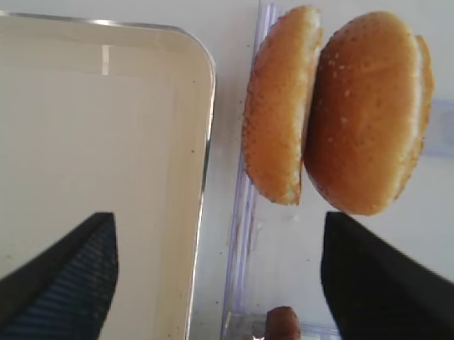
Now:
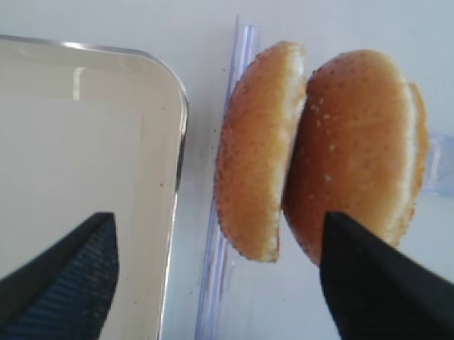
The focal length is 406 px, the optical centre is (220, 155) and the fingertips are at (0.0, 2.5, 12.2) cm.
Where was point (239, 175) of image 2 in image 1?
[264, 116]
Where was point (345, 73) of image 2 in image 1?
[358, 30]
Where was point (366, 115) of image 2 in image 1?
[376, 61]
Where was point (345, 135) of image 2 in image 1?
[358, 80]
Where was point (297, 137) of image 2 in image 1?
[315, 85]
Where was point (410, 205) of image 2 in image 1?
[419, 139]
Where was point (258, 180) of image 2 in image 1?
[281, 118]
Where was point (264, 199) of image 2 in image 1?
[287, 134]
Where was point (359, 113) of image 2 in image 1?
[370, 61]
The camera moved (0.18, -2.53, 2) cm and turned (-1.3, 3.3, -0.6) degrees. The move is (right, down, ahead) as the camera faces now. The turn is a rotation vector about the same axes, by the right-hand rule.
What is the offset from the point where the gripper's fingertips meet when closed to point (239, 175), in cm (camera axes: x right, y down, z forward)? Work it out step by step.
Match in image 1: (264, 116)
Lens distortion: small
Corrected for the turn = (264, 116) rotated by (1.3, -3.3, 0.6) degrees = (241, 107)
Parallax in y = 107 - 175 = -68 px
Pixels from centre = 107 - 155 = -48 px
Depth = (focal length * move down - pixels from centre * move ahead) / parallax = (406 * (-2.53) - (-48) * 2) / (-68) = (-1027.18 - (-96)) / (-68) = -931.18 / (-68) = 13.7 cm
Right of the camera = (x - centre x) * depth / focal length = (239 - 220) * 13.7 / 406 = 0.6 cm
Down from the camera = (y - centre y) * depth / focal length = (175 - 155) * 13.7 / 406 = 0.7 cm
From the fingertips = (right, down, depth) - fingertips = (0.6, 0.7, 13.7) - (0.0, 2.5, 12.2) = (0.6, -1.8, 1.5) cm
If I closed now, would that point be between the fingertips? no
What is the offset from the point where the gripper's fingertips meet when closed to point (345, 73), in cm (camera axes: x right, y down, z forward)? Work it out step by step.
Match in image 1: (358, 30)
Lens distortion: small
Corrected for the turn = (358, 30) rotated by (1.3, -3.3, 0.6) degrees = (335, 23)
Parallax in y = 23 - 73 = -50 px
Pixels from centre = 23 - 155 = -132 px
Depth = (focal length * move down - pixels from centre * move ahead) / parallax = (406 * (-2.53) - (-132) * 2) / (-50) = (-1027.18 - (-264)) / (-50) = -763.18 / (-50) = 15.3 cm
Right of the camera = (x - centre x) * depth / focal length = (345 - 220) * 15.3 / 406 = 4.7 cm
Down from the camera = (y - centre y) * depth / focal length = (73 - 155) * 15.3 / 406 = -3.1 cm
From the fingertips = (right, down, depth) - fingertips = (4.7, -3.1, 15.3) - (0.0, 2.5, 12.2) = (4.7, -5.6, 3.1) cm
If I closed now, would that point be between the fingertips? no
